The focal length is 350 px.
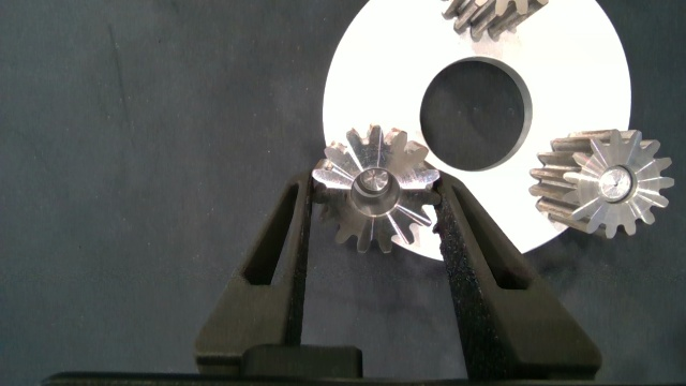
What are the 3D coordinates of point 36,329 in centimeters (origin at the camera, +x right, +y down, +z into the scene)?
(-16.2, 7.3, 18.3)

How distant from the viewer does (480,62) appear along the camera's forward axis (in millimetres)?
159

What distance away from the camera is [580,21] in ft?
0.490

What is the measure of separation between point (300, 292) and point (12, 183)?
18.0cm

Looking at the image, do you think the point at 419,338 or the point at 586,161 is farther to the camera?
the point at 419,338

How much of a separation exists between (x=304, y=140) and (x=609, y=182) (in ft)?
0.411

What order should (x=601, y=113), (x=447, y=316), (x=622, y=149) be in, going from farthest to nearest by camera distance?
(x=447, y=316)
(x=601, y=113)
(x=622, y=149)

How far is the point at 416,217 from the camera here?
0.115 m

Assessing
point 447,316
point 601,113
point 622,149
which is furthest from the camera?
point 447,316

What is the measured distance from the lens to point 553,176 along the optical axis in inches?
5.73

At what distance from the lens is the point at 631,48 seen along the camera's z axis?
15.8cm

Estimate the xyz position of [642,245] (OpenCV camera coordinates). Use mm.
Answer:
(150, 26, 172)

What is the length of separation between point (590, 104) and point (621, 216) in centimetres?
5.4

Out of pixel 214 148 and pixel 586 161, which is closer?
pixel 586 161

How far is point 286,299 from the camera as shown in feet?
0.239

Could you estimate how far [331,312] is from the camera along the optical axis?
179mm

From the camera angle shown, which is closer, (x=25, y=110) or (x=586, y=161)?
(x=586, y=161)

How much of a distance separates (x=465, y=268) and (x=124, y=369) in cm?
19.2

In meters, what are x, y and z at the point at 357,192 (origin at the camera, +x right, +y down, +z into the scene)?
(0.005, 0.000, 0.114)

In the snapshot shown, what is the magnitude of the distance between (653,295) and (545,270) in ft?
0.189

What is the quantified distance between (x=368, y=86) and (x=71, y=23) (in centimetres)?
14.2

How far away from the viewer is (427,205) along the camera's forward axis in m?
0.118

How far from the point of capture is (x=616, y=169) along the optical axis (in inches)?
5.03
